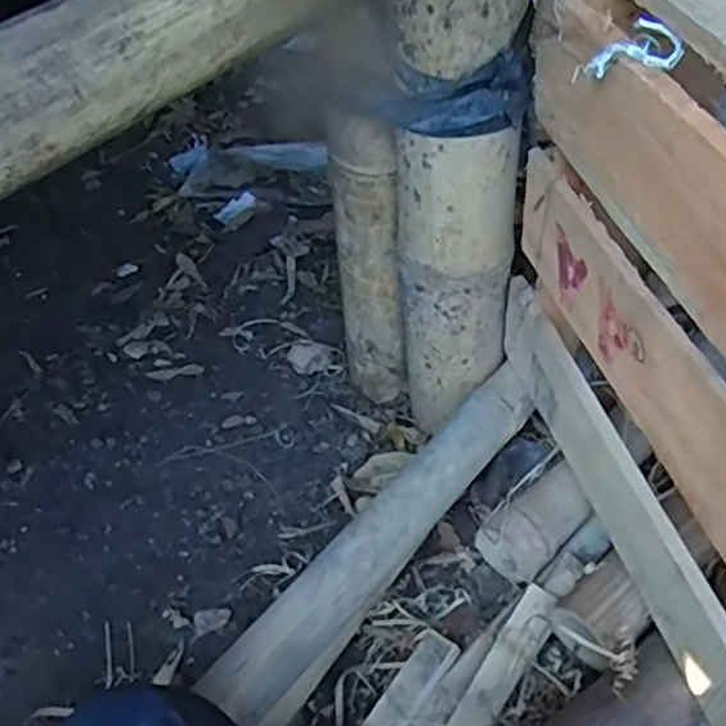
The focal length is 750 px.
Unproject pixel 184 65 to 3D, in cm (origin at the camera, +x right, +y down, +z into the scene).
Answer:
(-9.1, -15.2, 37.5)

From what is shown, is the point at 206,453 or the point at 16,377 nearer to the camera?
the point at 206,453

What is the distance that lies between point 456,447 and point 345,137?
24.9cm

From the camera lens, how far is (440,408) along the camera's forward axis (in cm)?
67.0

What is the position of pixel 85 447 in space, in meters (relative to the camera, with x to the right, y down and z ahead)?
(-0.270, 0.082, 0.726)

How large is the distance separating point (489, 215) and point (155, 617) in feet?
1.36

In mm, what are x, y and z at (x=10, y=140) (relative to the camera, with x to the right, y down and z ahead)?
(-156, -99, 326)

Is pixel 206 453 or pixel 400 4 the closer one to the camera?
pixel 400 4

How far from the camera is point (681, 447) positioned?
407 millimetres

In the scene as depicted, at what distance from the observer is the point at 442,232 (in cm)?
52.6

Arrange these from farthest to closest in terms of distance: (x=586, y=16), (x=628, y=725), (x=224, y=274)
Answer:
(x=224, y=274)
(x=628, y=725)
(x=586, y=16)

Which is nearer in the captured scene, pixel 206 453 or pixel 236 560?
pixel 236 560

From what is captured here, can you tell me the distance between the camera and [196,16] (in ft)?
1.20

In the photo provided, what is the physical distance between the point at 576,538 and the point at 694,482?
0.691ft

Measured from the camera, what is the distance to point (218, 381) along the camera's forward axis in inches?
30.88

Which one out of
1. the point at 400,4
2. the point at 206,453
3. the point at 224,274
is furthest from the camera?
the point at 224,274

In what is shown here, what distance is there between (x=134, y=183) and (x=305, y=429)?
0.56 metres

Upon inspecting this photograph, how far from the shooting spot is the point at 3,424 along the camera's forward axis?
75.3cm

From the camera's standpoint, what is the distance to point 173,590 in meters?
0.63

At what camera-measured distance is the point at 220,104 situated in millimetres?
1208

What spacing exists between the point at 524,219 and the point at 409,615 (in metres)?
0.31

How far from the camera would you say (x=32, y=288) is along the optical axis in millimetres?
911

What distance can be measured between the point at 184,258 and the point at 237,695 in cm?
58.3
